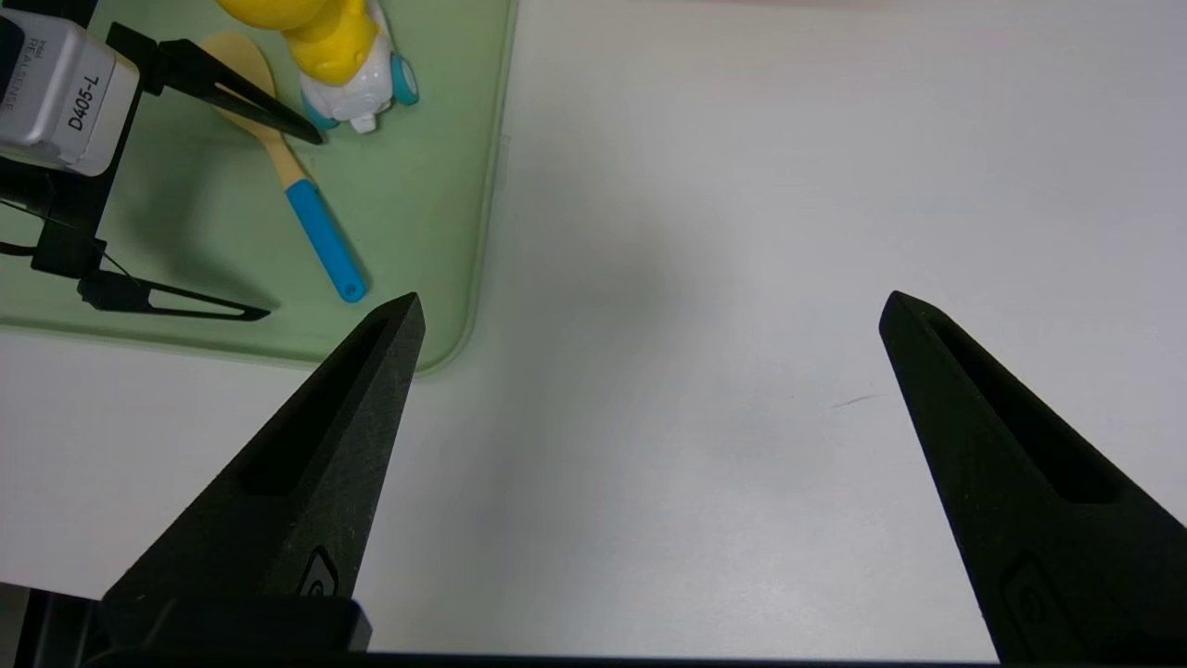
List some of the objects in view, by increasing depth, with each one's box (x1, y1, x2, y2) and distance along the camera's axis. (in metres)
yellow toy: [216, 0, 419, 133], 0.294 m
wooden spoon blue handle: [286, 179, 366, 303], 0.318 m
green tray: [0, 0, 517, 374], 0.342 m

